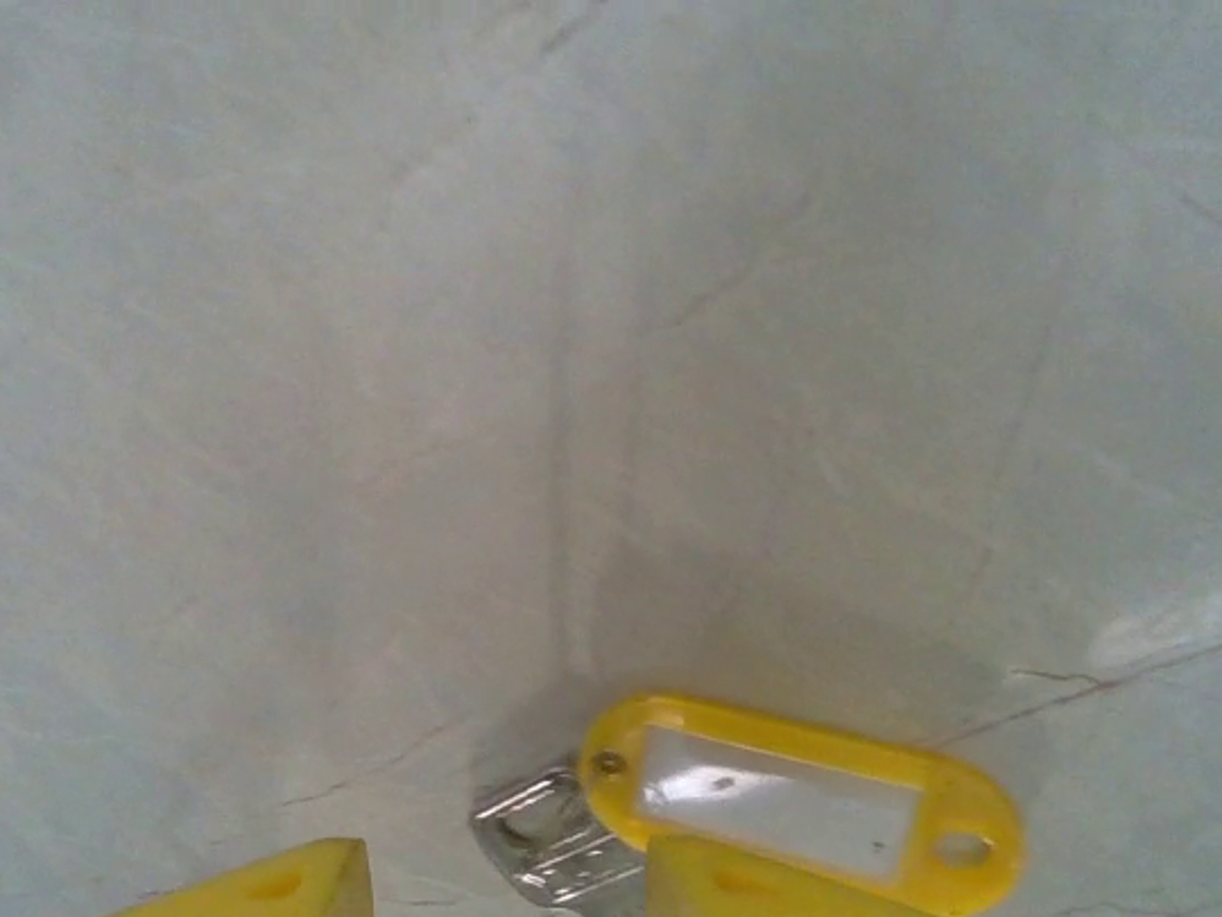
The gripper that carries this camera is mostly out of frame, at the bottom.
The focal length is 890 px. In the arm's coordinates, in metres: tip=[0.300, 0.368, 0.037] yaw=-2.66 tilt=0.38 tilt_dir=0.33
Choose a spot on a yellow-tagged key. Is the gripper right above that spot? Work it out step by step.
Yellow-tagged key: at (546, 836)
Going straight down, the gripper lands at: (569, 757)
Offset right in the image ≈ -0.003 m
Offset up in the image ≈ -0.014 m
Image right, in the arm's axes = (cos(yaw), sin(yaw)) = (cos(-2.66), sin(-2.66)) = (-0.886, -0.463)
Image up, in the arm's axes = (-sin(yaw), cos(yaw)) = (0.463, -0.886)
Move = offset right × image right + offset up × image up = -0.003 × (-0.886, -0.463) + (-0.014) × (0.463, -0.886) = (-0.004, 0.014) m
New position = tip + move = (0.300, 0.368) + (-0.004, 0.014) = (0.296, 0.382) m
Distance to move = √((-0.004)² + 0.014²) = 0.015 m
Lined up (within 0.02 m)? 0.015 < 0.02, so yes
